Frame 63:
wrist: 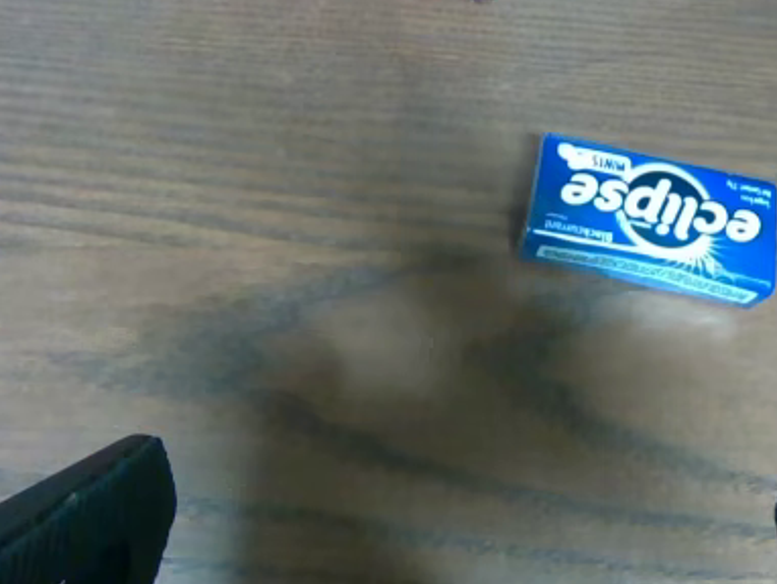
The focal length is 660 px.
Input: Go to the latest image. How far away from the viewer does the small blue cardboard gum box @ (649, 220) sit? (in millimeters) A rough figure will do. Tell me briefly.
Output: About 198 mm.
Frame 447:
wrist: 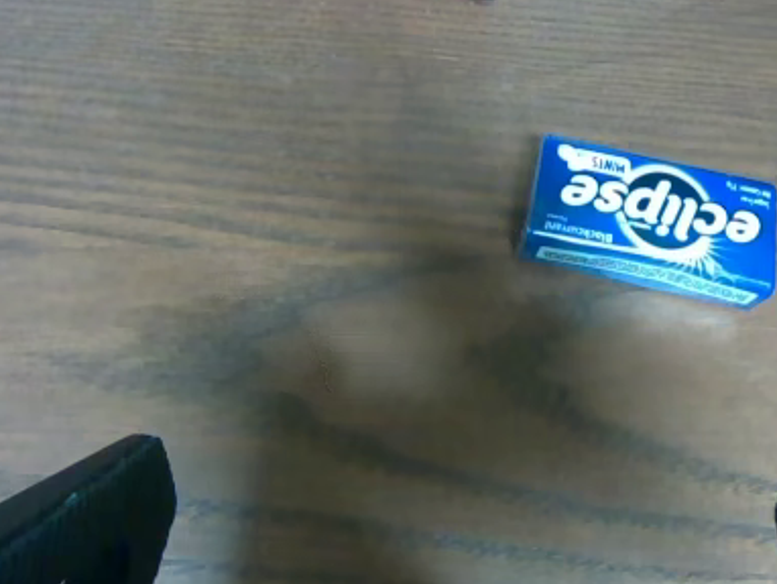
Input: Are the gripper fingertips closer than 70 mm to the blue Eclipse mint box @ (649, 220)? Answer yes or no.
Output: no
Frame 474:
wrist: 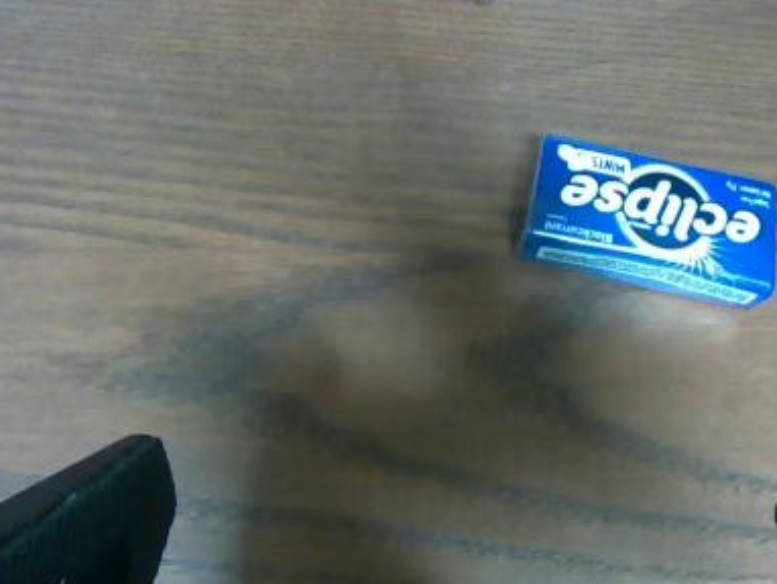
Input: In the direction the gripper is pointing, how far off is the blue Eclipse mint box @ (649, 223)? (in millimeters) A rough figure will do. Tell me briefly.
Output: Around 110 mm to go.
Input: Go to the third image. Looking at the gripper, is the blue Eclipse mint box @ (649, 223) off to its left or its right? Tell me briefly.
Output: Right.
